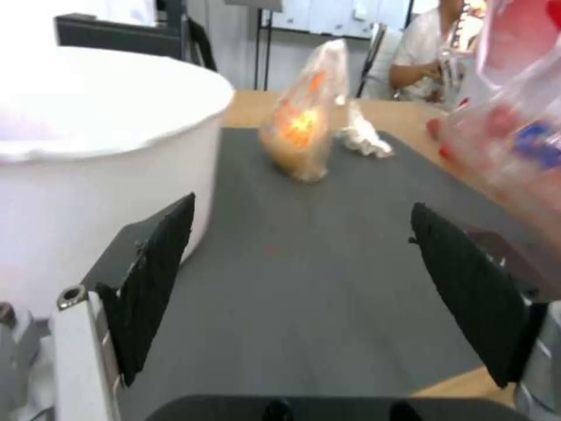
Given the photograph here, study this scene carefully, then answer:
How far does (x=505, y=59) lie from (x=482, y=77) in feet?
0.087

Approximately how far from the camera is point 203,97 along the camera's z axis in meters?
0.263

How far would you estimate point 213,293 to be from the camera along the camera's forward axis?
0.210m

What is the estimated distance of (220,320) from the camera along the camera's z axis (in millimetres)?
193

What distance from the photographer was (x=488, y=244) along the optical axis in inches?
3.61

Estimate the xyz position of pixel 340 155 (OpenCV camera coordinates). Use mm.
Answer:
(97, -67, 453)

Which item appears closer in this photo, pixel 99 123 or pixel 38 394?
pixel 38 394

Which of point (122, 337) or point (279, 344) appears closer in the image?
point (122, 337)

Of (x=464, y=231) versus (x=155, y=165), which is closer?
(x=464, y=231)

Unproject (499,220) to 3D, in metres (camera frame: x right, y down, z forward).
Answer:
(0.269, 0.009, 0.346)

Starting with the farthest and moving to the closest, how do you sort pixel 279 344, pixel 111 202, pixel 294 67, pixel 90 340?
pixel 294 67 → pixel 279 344 → pixel 111 202 → pixel 90 340

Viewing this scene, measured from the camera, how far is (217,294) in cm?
20.9

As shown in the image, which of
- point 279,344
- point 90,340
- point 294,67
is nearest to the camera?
point 90,340

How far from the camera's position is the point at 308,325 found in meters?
0.199

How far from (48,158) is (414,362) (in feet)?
0.741

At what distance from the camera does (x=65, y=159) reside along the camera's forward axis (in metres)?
0.135

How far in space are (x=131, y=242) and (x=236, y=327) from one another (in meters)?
0.112

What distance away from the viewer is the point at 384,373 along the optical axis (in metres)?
0.178

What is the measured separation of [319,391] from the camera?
165 mm

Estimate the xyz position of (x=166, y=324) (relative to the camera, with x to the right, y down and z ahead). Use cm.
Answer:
(-7.4, 5.5, 18.4)

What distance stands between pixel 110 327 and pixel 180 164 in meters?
0.114

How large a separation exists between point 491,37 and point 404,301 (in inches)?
13.17

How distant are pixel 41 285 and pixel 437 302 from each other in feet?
0.913
